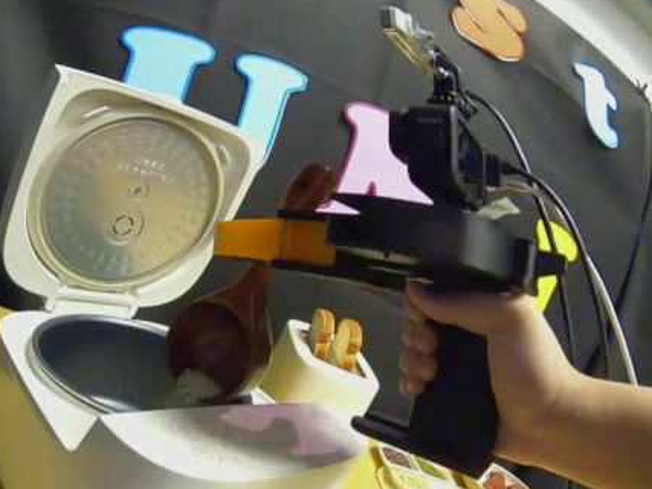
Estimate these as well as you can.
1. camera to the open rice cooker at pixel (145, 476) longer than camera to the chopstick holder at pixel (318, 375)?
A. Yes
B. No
B
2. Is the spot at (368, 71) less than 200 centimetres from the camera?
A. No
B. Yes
B
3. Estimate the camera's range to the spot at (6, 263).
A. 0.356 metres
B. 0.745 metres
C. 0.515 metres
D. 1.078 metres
A
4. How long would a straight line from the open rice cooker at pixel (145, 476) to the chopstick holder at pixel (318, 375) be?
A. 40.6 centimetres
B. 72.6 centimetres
A
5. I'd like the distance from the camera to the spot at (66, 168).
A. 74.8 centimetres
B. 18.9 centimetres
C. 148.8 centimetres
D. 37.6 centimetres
D
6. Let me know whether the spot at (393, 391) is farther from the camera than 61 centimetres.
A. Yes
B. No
A
